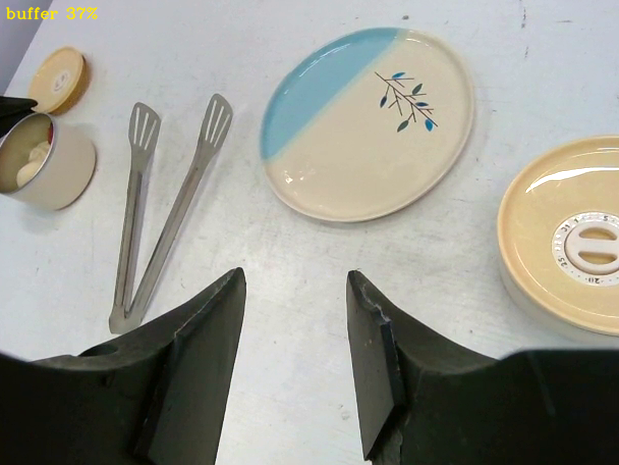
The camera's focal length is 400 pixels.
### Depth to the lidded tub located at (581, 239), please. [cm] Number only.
22

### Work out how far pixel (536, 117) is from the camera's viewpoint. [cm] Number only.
32

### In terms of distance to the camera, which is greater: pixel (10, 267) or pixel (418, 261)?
pixel (10, 267)

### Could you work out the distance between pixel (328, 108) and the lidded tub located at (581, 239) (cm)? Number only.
26

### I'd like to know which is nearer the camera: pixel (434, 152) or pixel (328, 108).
pixel (434, 152)

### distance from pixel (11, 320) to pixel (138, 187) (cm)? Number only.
24

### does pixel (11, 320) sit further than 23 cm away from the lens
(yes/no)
Yes.

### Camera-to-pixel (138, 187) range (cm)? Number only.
48

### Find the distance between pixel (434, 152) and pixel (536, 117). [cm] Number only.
8

